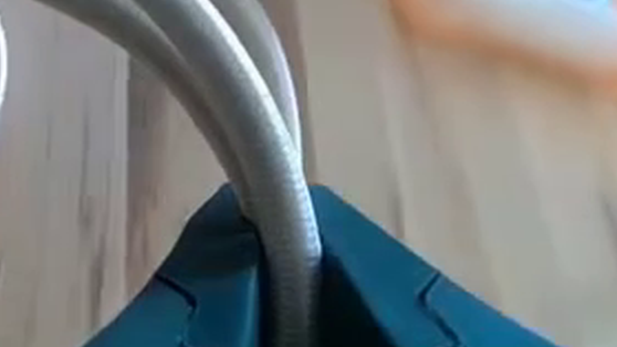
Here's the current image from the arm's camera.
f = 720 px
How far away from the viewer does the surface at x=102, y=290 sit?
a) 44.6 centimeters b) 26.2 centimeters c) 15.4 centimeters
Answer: b
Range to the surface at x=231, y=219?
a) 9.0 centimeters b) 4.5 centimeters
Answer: a
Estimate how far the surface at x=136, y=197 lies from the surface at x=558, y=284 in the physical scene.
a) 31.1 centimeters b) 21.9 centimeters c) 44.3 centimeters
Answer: b
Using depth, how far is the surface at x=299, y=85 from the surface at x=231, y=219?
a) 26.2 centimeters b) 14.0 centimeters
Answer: a
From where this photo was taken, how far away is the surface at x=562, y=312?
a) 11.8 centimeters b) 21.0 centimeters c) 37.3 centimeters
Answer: c
